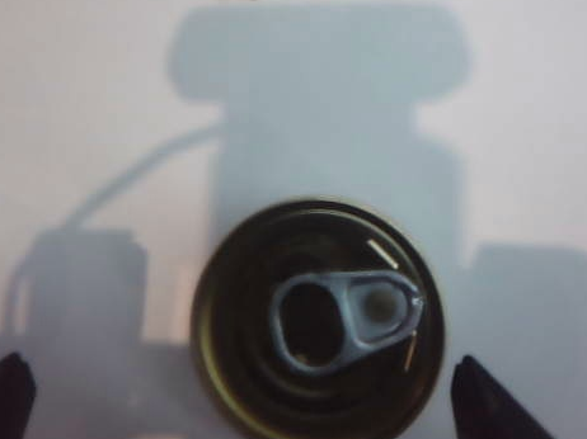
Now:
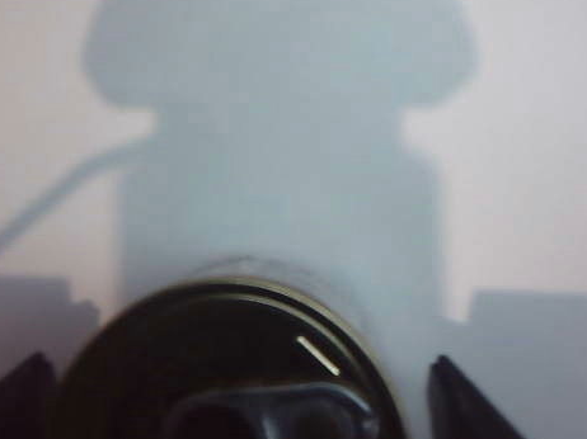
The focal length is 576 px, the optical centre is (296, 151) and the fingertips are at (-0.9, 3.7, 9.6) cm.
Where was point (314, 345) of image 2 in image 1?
[380, 246]
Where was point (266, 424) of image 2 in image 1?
[345, 298]
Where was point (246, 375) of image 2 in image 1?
[330, 267]
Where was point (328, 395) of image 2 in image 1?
[389, 279]
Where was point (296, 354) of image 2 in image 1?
[366, 253]
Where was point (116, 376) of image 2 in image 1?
[239, 266]
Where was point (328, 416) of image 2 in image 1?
[388, 295]
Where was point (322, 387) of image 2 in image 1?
[385, 274]
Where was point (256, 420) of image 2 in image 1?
[339, 294]
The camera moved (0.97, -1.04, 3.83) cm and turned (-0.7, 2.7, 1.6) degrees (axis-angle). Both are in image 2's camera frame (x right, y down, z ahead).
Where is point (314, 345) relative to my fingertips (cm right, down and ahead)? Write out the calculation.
In image 1: (380, 246)
Lens distortion: small
Corrected for the turn = (380, 246) rotated by (0.7, -2.7, -1.6) degrees = (355, 236)
Parallax in y = 236 - 345 = -109 px
Pixels from centre = 236 - 151 = 85 px
Depth = (focal length * move down - pixels from centre * move ahead) / parallax = (576 * (-1.04) - 85 * 3.83) / (-109) = (-599.04 - 325.55) / (-109) = -924.59 / (-109) = 8.5 cm
Right of the camera = (x - centre x) * depth / focal length = (314 - 296) * 8.5 / 576 = 0.3 cm
Down from the camera = (y - centre y) * depth / focal length = (345 - 151) * 8.5 / 576 = 2.9 cm
Offset = (right, down, depth) - fingertips = (0.3, 2.9, 8.5) - (-0.9, 3.7, 9.6) = (1.2, -0.8, -1.1) cm
Between the fingers? maybe
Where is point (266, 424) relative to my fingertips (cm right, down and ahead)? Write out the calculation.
In image 1: (345, 298)
Lens distortion: small
Corrected for the turn = (345, 298) rotated by (0.7, -2.7, -1.6) degrees = (322, 289)
Parallax in y = 289 - 424 = -135 px
Pixels from centre = 289 - 151 = 138 px
Depth = (focal length * move down - pixels from centre * move ahead) / parallax = (576 * (-1.04) - 138 * 3.83) / (-135) = (-599.04 - 528.54) / (-135) = -1127.58 / (-135) = 8.4 cm
Right of the camera = (x - centre x) * depth / focal length = (266 - 296) * 8.4 / 576 = -0.4 cm
Down from the camera = (y - centre y) * depth / focal length = (424 - 151) * 8.4 / 576 = 4.0 cm
Offset = (right, down, depth) - fingertips = (-0.4, 4.0, 8.4) - (-0.9, 3.7, 9.6) = (0.5, 0.3, -1.2) cm
Between the fingers? yes
